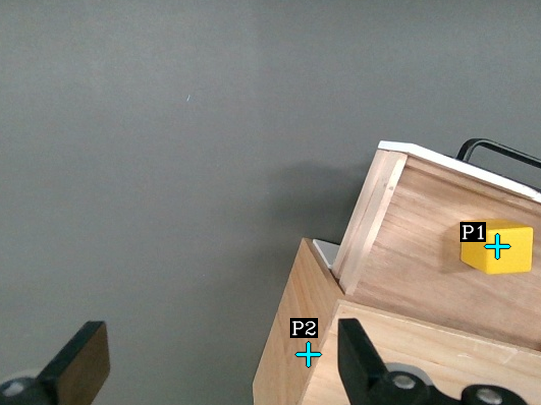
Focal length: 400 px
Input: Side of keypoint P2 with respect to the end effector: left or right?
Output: right
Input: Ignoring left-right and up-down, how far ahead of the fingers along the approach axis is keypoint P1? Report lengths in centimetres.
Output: 24.4
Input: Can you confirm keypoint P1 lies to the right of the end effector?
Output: Yes
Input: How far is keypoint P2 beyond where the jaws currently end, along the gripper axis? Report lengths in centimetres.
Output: 24.0
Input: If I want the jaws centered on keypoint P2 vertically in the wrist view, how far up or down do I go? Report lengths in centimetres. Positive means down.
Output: 12.6
